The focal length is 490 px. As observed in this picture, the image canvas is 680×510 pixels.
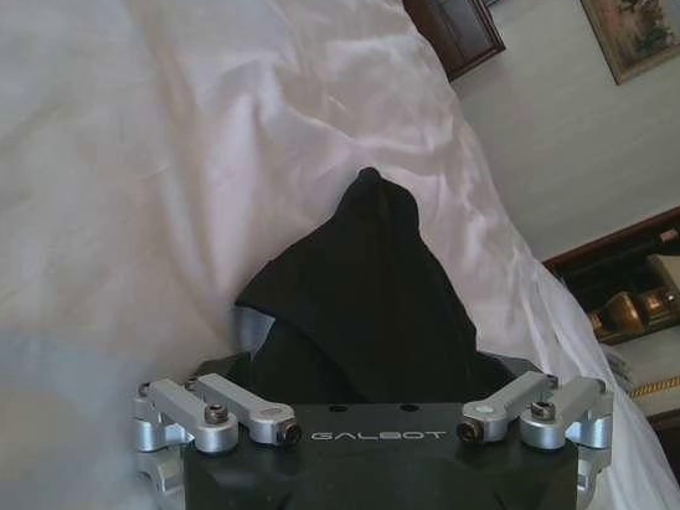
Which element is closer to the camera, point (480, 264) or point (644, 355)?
point (480, 264)

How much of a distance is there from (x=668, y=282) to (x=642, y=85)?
151.0cm

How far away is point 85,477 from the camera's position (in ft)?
0.43

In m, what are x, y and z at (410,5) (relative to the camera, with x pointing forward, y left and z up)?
(2.711, -0.392, 1.396)

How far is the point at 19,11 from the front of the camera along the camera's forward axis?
0.17 metres

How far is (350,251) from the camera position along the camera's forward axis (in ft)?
0.94

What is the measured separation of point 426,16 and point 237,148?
2829 mm

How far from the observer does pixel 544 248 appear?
3654 mm

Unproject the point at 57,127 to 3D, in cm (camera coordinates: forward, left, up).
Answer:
(16.4, 9.6, 4.4)

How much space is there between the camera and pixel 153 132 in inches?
8.17

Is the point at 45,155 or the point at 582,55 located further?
the point at 582,55

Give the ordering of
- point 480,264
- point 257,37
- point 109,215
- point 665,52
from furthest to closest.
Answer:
point 665,52 > point 480,264 > point 257,37 > point 109,215

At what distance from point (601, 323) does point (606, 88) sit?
5.272 ft

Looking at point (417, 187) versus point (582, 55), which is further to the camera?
point (582, 55)

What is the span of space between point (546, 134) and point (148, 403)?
3.59 meters

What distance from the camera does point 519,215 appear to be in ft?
11.77

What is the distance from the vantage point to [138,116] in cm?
20.3

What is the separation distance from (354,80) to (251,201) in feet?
1.10

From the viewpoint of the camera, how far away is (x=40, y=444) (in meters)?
0.12

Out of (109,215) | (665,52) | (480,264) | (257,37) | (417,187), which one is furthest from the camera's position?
(665,52)

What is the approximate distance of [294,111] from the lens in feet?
1.07

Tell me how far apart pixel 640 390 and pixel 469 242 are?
2.10m

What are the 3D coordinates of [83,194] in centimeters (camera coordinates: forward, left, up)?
(16.4, 8.7, 2.1)
